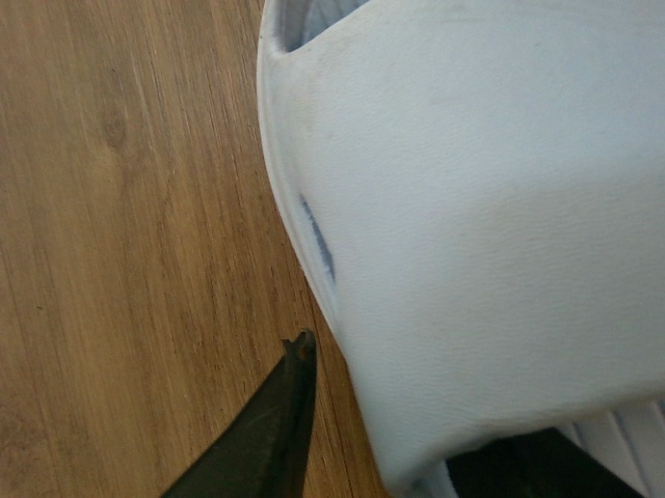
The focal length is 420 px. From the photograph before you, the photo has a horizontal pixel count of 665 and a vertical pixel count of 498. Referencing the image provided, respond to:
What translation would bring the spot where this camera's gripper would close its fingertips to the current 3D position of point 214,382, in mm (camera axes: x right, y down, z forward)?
(-46, 19, 28)

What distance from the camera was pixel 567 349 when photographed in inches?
2.24

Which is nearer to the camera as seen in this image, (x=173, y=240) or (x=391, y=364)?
(x=391, y=364)

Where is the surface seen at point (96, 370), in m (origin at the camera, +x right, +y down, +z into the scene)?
(-0.080, 0.040, 0.139)

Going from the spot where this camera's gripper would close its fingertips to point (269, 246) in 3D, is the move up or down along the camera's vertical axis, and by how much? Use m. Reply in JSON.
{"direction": "up", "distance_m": 0.024}

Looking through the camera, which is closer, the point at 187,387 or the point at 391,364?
the point at 391,364

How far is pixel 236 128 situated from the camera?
4.87 inches

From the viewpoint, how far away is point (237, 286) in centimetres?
12.6

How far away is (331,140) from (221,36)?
0.246ft

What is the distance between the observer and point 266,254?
4.87 inches

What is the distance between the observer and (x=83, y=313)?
0.139 meters

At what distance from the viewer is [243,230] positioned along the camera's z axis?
4.92 inches

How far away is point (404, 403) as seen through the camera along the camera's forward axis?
2.60 inches

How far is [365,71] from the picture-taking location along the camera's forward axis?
0.071 m

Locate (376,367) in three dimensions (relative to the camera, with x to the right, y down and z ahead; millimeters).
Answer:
(8, 19, 69)

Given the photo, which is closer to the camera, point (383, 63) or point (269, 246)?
point (383, 63)

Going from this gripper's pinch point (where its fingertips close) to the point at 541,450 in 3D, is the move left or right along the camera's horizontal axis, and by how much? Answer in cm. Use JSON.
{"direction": "right", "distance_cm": 2.2}

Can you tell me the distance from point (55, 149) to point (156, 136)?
0.039 m

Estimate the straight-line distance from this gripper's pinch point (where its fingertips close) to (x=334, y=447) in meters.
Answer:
0.041

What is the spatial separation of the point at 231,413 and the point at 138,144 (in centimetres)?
9.0

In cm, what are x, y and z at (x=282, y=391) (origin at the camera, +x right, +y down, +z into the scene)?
(-0.9, 2.4, 7.3)

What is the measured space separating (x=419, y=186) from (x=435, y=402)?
0.110ft

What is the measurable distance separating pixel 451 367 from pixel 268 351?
0.074 meters

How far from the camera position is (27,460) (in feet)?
0.487
